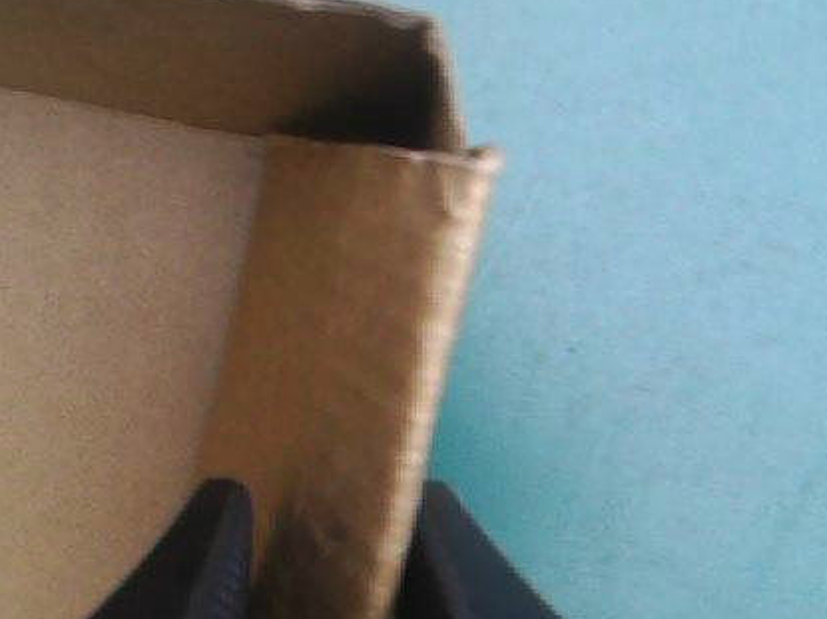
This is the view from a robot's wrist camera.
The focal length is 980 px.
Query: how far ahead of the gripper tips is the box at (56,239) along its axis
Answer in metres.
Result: ~0.090 metres.
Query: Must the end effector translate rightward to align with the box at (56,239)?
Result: No.
